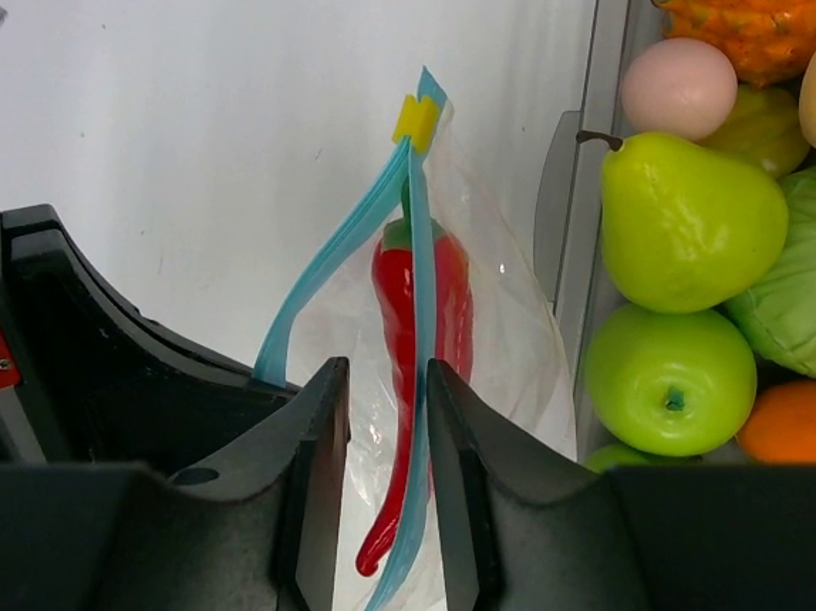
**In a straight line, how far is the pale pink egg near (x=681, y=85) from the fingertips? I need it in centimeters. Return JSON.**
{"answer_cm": 20.0}

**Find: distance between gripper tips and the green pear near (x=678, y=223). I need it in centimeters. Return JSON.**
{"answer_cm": 14.4}

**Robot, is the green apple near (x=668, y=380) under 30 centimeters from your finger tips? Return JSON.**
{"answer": true}

